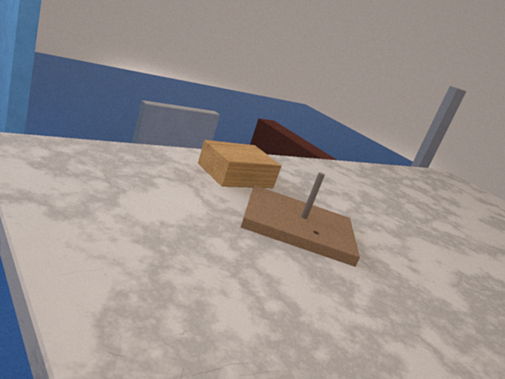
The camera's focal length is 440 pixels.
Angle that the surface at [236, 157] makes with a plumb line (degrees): 90°
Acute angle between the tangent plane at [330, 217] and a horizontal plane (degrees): 0°
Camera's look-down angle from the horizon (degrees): 21°
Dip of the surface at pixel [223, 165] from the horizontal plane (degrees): 90°
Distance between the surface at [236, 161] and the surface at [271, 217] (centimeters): 9.7 cm
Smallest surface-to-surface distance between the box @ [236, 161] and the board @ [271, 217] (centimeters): 1.5 cm
